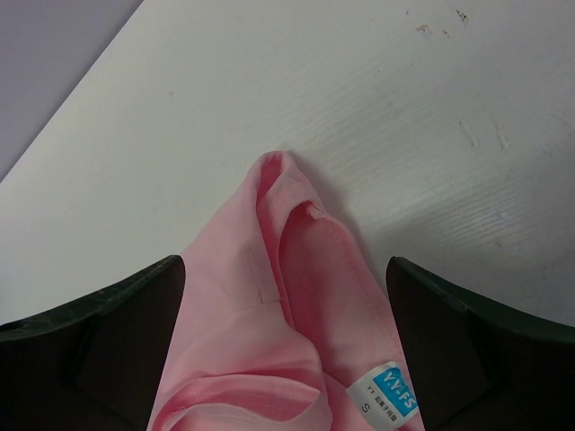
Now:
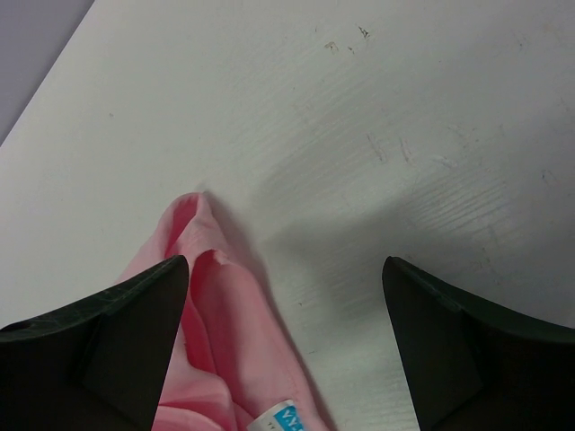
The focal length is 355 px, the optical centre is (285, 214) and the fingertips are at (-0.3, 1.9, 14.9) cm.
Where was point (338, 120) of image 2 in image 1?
[426, 105]
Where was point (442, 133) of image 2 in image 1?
[545, 120]
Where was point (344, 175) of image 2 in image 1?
[430, 160]
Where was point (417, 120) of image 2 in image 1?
[516, 107]
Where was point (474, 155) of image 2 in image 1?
out of view
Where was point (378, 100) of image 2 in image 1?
[474, 85]
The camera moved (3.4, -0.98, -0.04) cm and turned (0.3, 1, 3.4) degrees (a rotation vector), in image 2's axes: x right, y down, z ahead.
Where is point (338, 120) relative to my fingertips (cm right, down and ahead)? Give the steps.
Same point in image 1: (426, 105)
Lens distortion: small
Corrected for the turn = (426, 105) rotated by (-0.3, -1, -3.4) degrees = (412, 100)
Shift in x = 412 - 338 = 74 px
Pixels from centre = 412 - 285 = 127 px
Depth = (focal length · move right - pixels from centre · move ahead) / shift = (355 · 3.4 - 127 · (-0.04)) / 74 = (1207 - (-5.08)) / 74 = 1212.08 / 74 = 16.4 cm
Right of the camera = (x - centre x) · depth / focal length = (338 - 285) · 16.4 / 355 = 2.4 cm
Down from the camera = (y - centre y) · depth / focal length = (120 - 214) · 16.4 / 355 = -4.3 cm
Offset = (right, down, depth) - fingertips = (2.4, -4.3, 16.4) - (-0.3, 1.9, 14.9) = (2.7, -6.2, 1.5) cm
Between the fingers? no
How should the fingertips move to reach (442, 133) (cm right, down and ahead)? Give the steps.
Same point in image 1: (545, 120)
Lens distortion: small
Corrected for the turn = (545, 120) rotated by (-0.3, -1, -3.4) degrees = (529, 108)
Shift in x = 529 - 442 = 87 px
Pixels from centre = 529 - 285 = 244 px
Depth = (focal length · move right - pixels from centre · move ahead) / shift = (355 · 3.4 - 244 · (-0.04)) / 87 = (1207 - (-9.76)) / 87 = 1216.76 / 87 = 14.0 cm
Right of the camera = (x - centre x) · depth / focal length = (442 - 285) · 14.0 / 355 = 6.2 cm
Down from the camera = (y - centre y) · depth / focal length = (133 - 214) · 14.0 / 355 = -3.2 cm
Offset = (right, down, depth) - fingertips = (6.2, -3.2, 14.0) - (-0.3, 1.9, 14.9) = (6.5, -5.1, -0.9) cm
Between the fingers? no
